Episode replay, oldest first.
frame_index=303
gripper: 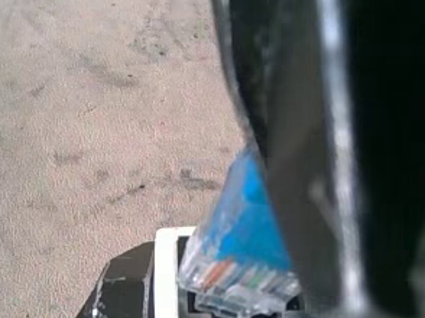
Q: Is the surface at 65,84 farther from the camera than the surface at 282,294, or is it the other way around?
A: surface at 65,84
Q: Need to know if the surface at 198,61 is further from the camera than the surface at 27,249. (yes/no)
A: yes
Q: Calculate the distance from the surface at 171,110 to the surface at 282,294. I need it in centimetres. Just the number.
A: 7
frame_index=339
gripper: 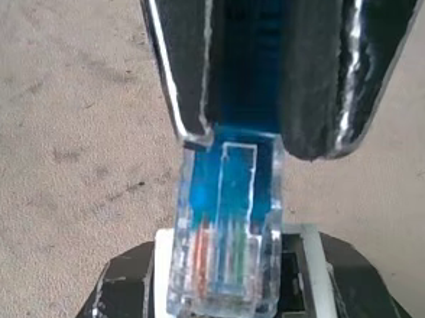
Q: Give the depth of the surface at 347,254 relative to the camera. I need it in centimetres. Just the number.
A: 9
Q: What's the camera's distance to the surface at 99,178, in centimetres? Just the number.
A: 11
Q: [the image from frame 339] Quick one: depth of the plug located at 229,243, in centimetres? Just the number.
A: 7
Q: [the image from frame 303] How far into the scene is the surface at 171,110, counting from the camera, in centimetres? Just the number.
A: 13
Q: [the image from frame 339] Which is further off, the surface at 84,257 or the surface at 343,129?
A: surface at 84,257
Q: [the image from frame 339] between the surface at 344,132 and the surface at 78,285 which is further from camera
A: surface at 78,285
